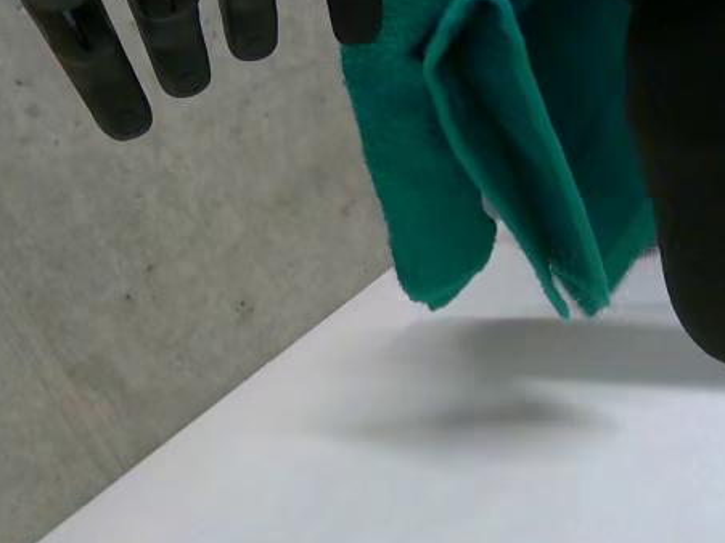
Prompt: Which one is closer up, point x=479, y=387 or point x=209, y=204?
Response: Point x=479, y=387

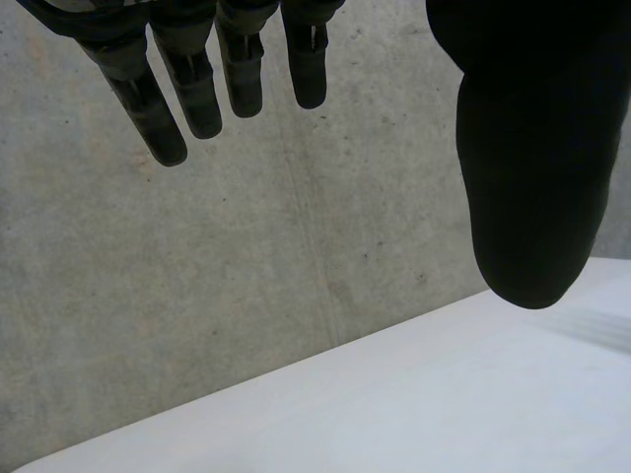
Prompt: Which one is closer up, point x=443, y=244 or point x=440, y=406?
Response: Point x=440, y=406

